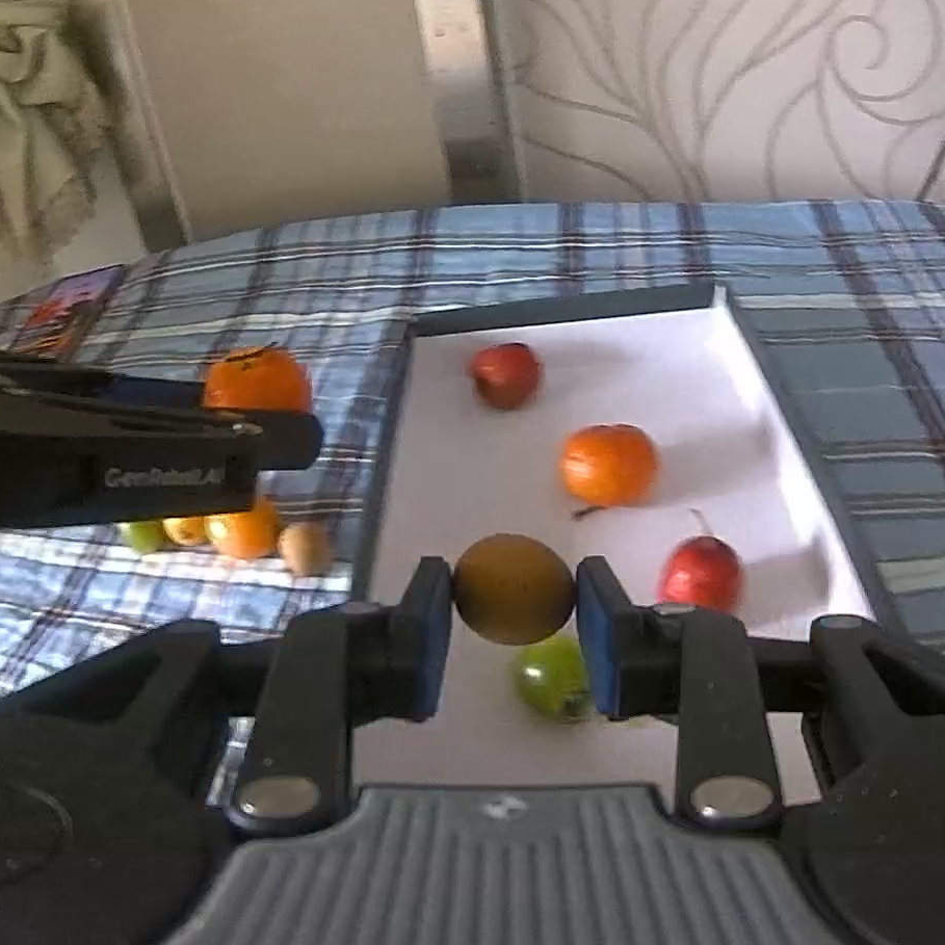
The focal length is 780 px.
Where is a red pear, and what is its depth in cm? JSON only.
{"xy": [700, 572], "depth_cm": 25.4}
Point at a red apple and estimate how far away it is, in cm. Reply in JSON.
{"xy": [507, 374], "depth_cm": 38.3}
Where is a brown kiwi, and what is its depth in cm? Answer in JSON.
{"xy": [513, 587], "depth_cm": 13.4}
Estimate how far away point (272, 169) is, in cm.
68.1
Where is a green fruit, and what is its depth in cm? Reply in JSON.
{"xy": [552, 676], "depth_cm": 23.3}
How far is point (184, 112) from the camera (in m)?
0.66
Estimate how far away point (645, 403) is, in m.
0.38
